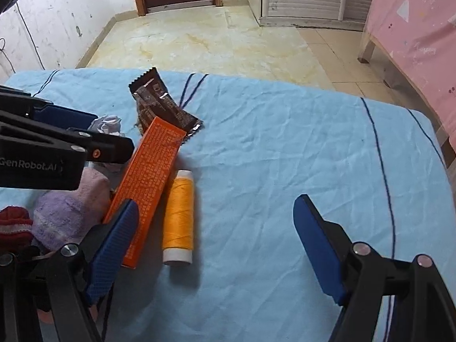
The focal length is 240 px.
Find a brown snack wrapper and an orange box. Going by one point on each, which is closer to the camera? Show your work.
Brown snack wrapper: pixel (154, 102), depth ≈ 17.5 cm
Orange box: pixel (147, 173), depth ≈ 13.5 cm
Depths: 13.5 < 17.5
Closer to the camera: orange box
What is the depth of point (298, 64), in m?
1.52
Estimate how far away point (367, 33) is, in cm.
134.4
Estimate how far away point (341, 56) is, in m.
1.57
